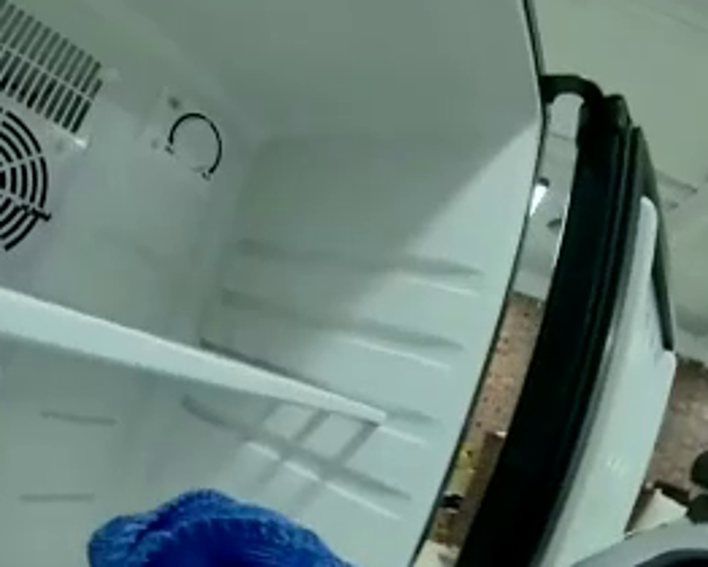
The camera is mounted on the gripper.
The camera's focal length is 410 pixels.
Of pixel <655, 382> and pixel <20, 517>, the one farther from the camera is pixel <655, 382>.
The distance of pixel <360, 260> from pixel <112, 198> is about 0.158 m.
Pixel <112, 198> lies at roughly 0.228 m from the camera.
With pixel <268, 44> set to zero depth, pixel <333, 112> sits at 0.043 m.
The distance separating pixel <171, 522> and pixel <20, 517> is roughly 0.210 m.
